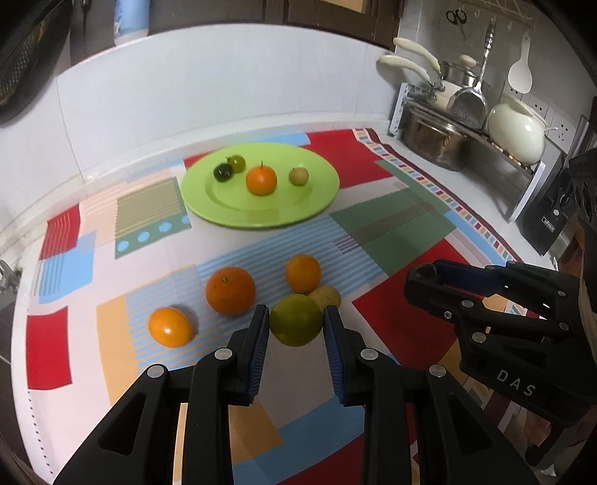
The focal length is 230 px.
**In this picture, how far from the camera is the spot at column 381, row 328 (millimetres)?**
184 millimetres

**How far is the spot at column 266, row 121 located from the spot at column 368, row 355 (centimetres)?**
41.6 centimetres

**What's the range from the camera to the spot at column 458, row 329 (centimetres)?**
8.8 centimetres

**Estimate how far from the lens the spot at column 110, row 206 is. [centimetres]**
26.2 centimetres

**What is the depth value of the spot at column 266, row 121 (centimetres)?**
37.1 centimetres

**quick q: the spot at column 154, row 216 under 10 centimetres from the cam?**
No

